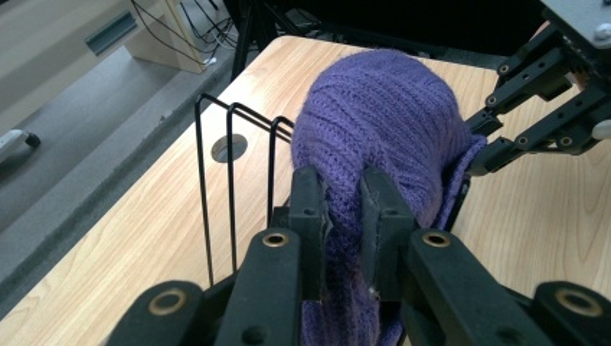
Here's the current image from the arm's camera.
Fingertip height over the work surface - 0.19 m
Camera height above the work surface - 0.29 m
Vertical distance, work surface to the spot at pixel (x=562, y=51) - 0.15 m
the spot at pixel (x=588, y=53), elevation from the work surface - 0.16 m
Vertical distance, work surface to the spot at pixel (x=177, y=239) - 0.00 m
